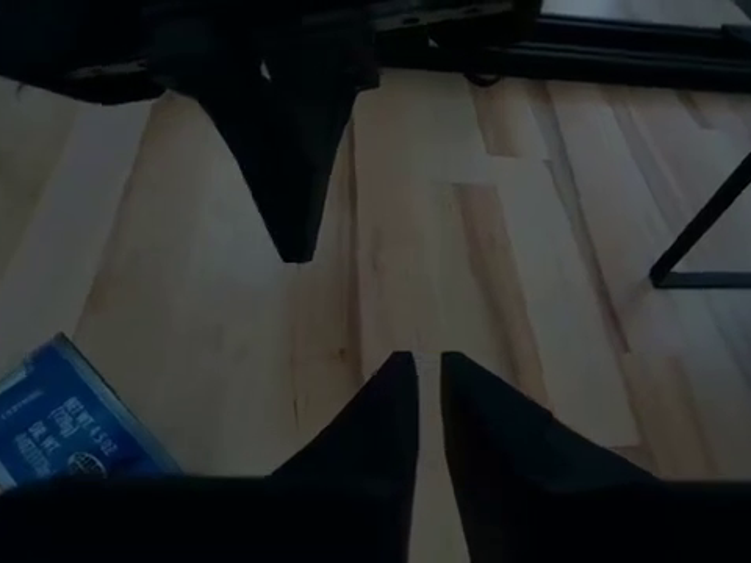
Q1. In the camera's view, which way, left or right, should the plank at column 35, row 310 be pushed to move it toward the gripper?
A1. Right

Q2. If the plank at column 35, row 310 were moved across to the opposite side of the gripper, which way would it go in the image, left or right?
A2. Right

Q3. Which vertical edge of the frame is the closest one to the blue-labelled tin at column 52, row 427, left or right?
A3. Left

